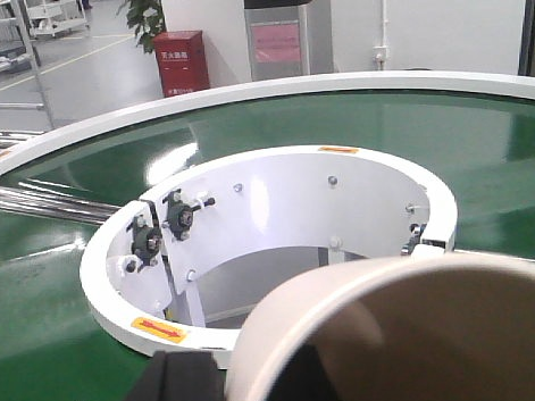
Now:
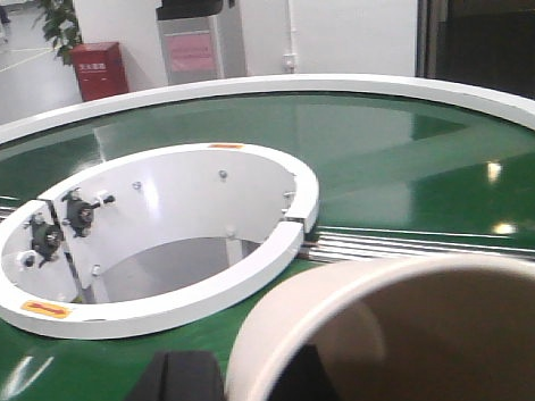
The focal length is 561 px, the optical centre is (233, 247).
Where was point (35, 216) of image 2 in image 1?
[137, 218]
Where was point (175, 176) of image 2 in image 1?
[280, 180]
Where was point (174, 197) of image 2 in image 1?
[276, 201]
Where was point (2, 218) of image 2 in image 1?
[101, 217]
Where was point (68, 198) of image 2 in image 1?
[169, 199]
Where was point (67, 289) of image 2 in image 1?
[163, 295]
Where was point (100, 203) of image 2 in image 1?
[200, 206]
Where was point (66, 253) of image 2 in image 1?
[163, 257]
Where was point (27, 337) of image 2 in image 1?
[137, 359]
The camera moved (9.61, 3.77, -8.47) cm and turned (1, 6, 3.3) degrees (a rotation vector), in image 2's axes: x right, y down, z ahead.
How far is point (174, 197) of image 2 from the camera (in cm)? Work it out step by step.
In image 1: (276, 201)
Lens distortion: small
Corrected for the turn = (276, 201) rotated by (-1, -6, -3.3) degrees = (215, 210)
Shift in x = 215 - 174 = 41 px
Pixels from centre = 215 - 233 = -18 px
Depth = (focal length × move right - pixels from centre × move ahead) / shift = (561 × 9.61 - (-18) × (-8.47)) / 41 = (5391.21 - 152.46) / 41 = 5238.75 / 41 = 127.8 cm
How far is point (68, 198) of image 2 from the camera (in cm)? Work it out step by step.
In image 1: (169, 199)
Lens distortion: small
Corrected for the turn = (169, 199) rotated by (-1, -6, -3.3) degrees = (106, 214)
Shift in x = 106 - 68 = 38 px
Pixels from centre = 106 - 233 = -127 px
Depth = (focal length × move right - pixels from centre × move ahead) / shift = (561 × 9.61 - (-127) × (-8.47)) / 38 = (5391.21 - 1075.69) / 38 = 4315.52 / 38 = 113.6 cm
